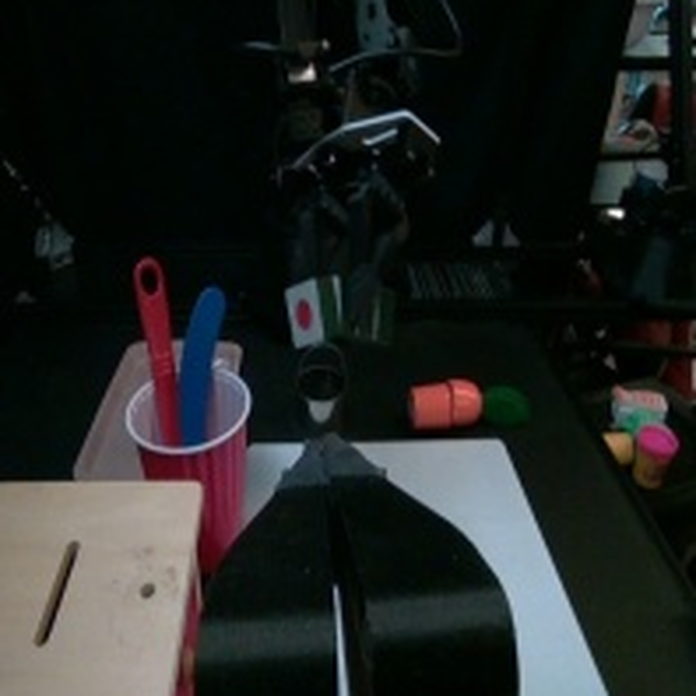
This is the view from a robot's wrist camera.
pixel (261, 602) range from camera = 84 mm
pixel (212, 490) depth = 317 mm
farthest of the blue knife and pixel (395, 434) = pixel (395, 434)
